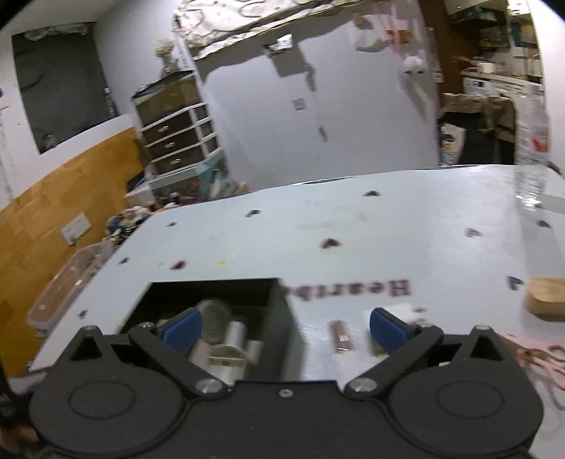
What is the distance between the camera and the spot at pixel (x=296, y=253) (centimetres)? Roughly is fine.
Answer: 43 centimeters.
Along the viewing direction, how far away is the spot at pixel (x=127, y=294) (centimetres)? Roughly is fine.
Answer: 46 centimeters.
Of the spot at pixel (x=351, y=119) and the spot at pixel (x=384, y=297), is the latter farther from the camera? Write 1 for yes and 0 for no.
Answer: 0
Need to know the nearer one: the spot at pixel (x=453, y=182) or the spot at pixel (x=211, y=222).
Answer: The spot at pixel (x=453, y=182).
